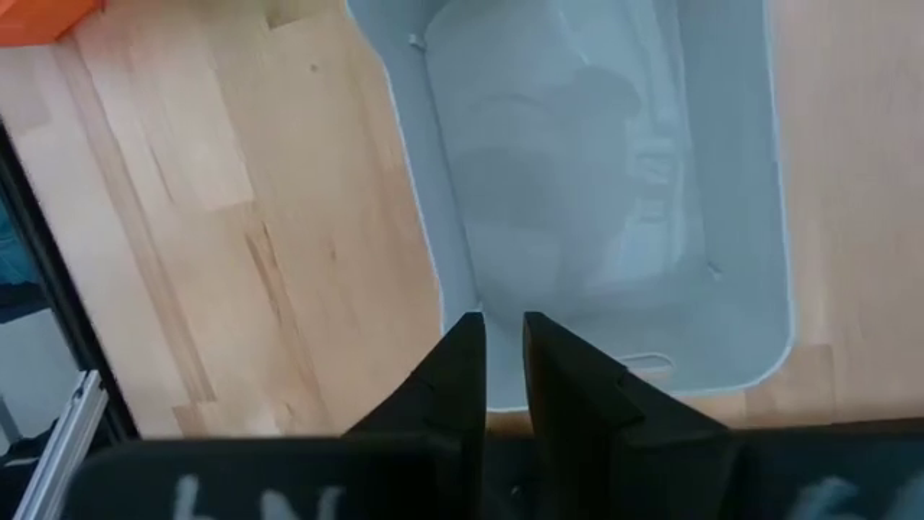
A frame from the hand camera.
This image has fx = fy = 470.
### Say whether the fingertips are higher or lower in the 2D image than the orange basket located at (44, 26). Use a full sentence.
The fingertips are lower in the 2D image.

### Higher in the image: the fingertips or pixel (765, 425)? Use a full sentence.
In the image, the fingertips appear higher than pixel (765, 425).

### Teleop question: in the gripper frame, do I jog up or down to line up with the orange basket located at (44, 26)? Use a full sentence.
For pointing at the orange basket located at (44, 26), the required vertical shift in the end effector's frame is up.

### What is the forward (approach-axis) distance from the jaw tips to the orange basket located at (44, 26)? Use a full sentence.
The remaining forward travel before the fingers are even with the orange basket located at (44, 26) is 21.7 cm.

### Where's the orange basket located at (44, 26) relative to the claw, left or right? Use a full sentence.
Relative to the gripper, the orange basket located at (44, 26) is on the left.

